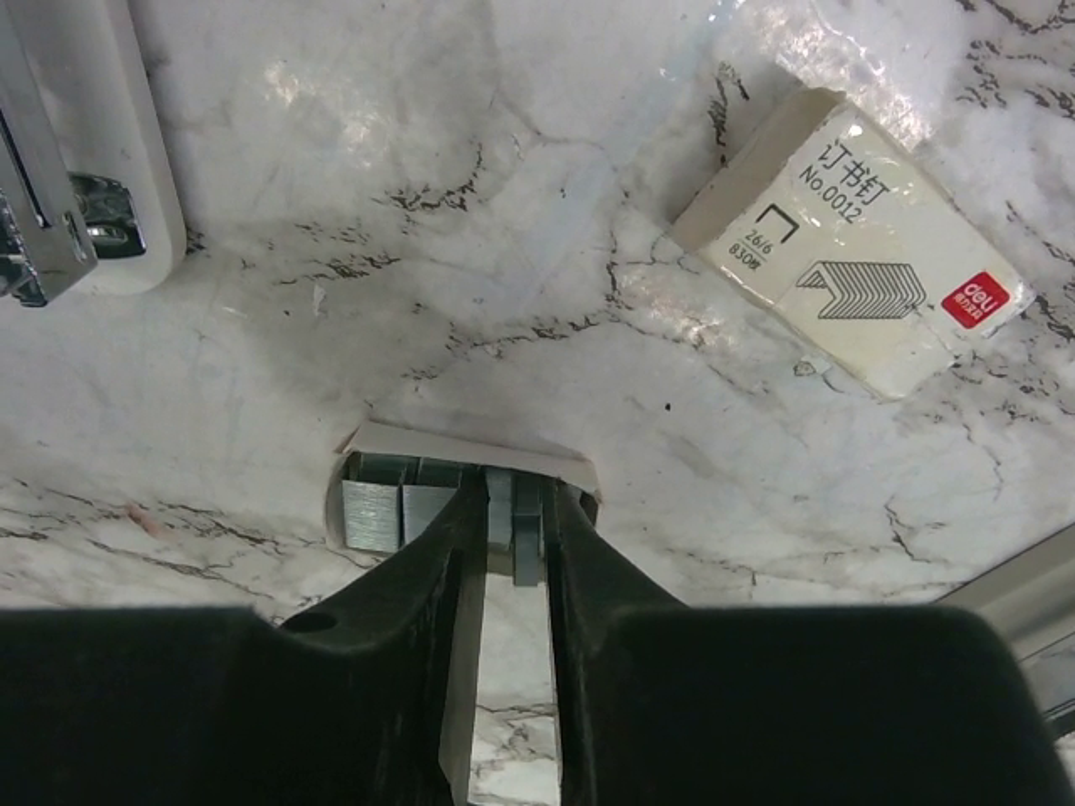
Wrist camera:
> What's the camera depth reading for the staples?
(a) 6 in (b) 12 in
(a)
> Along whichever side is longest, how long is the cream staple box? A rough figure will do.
2 in
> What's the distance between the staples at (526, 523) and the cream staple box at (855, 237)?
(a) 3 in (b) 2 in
(a)
